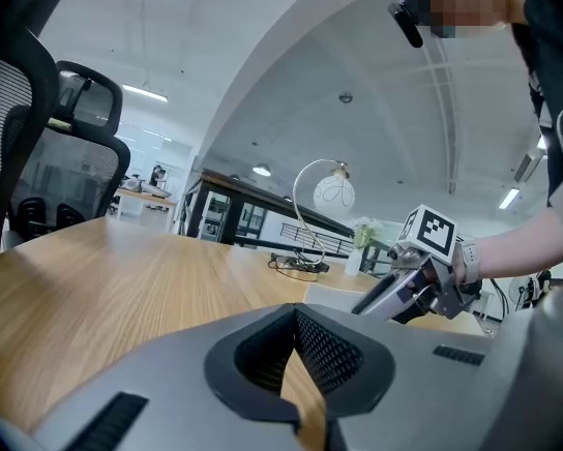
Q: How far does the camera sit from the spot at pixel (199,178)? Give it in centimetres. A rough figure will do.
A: 57
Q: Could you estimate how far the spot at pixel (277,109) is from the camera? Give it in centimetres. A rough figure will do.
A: 301
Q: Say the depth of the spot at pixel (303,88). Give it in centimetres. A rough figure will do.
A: 231
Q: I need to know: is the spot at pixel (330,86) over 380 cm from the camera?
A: no
